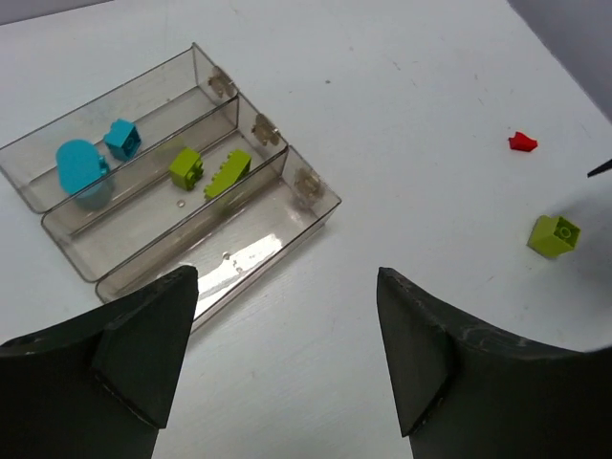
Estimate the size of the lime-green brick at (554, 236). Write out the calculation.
Actual size: about 4.9 cm
Endpoints: (545, 255), (563, 218)
Size in pixels = sqrt((563 - 545)^2 + (255 - 218)^2) = 41 px
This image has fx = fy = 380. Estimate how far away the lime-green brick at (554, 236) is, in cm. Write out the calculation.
Distance = focal length * actual size / size in pixels = 380 * 4.9 / 41 = 45.4 cm
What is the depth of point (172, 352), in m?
0.122
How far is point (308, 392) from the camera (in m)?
0.374
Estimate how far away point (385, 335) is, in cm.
13.2
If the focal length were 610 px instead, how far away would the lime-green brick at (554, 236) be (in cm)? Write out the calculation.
Distance = focal length * actual size / size in pixels = 610 * 4.9 / 41 = 72.9 cm
